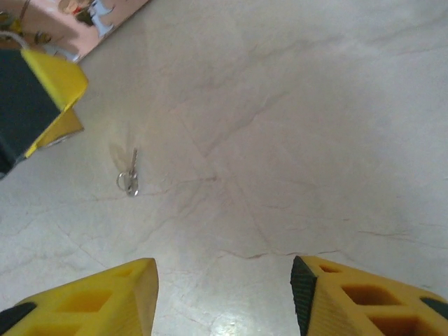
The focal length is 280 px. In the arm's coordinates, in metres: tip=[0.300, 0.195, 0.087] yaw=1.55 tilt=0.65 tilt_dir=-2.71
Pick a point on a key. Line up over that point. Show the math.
Key: pixel (131, 174)
Going straight down, the gripper lands at: (264, 241)
Error right in the image ≈ -0.095 m
Error up in the image ≈ 0.043 m
Image right, in the arm's axes = (cos(yaw), sin(yaw)) = (cos(1.55), sin(1.55)) = (0.021, 1.000)
Image up, in the arm's axes = (-sin(yaw), cos(yaw)) = (-1.000, 0.021)
Move = error right × image right + error up × image up = -0.095 × (0.021, 1.000) + 0.043 × (-1.000, 0.021) = (-0.045, -0.094) m
Goal = tip + move = (0.300, 0.195) + (-0.045, -0.094) = (0.255, 0.101) m
Length of the move = √((-0.045)² + (-0.094)²) = 0.104 m
Lined up already (within 0.02 m)? 0.104 ≥ 0.02, so no
